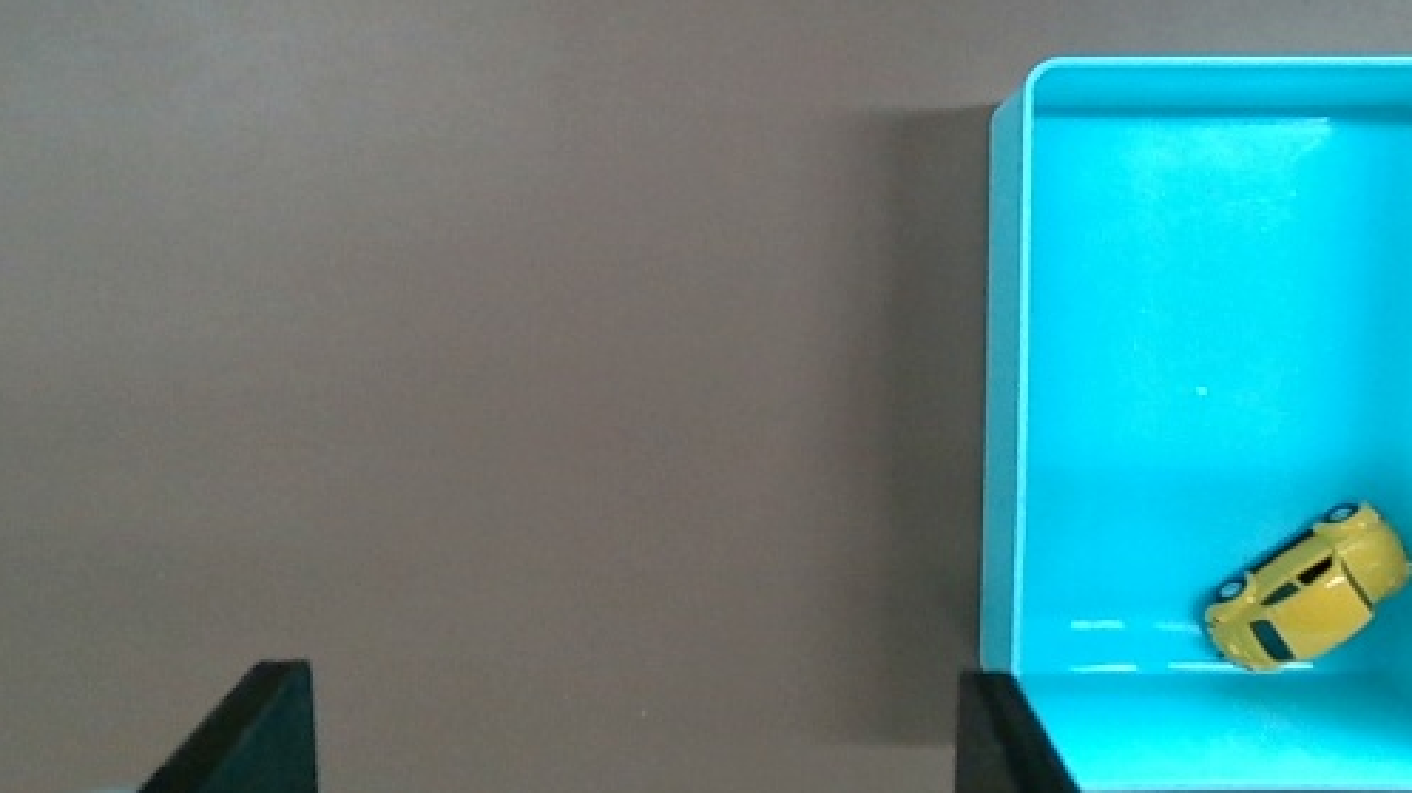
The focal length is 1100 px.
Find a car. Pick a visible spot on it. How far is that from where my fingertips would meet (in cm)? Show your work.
Where the fingertips would meet: pixel (644, 695), depth ≈ 16.4 cm
Car: pixel (1308, 586), depth ≈ 54.6 cm
Ahead = object depth - fingertip depth = 54.6 - 16.4 = 38.2 cm
Right of the fingertips ≈ 30.7 cm
Down from the fingertips ≈ 8.6 cm
Straight-line distance = √(ahead² + right² + down²) = √(38.2² + 30.7² + 8.6²) = 49.8 cm
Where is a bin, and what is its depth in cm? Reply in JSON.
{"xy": [1009, 459], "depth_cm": 49.8}
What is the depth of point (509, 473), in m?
0.578
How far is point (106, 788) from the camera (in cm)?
59.3
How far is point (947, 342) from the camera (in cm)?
57.0
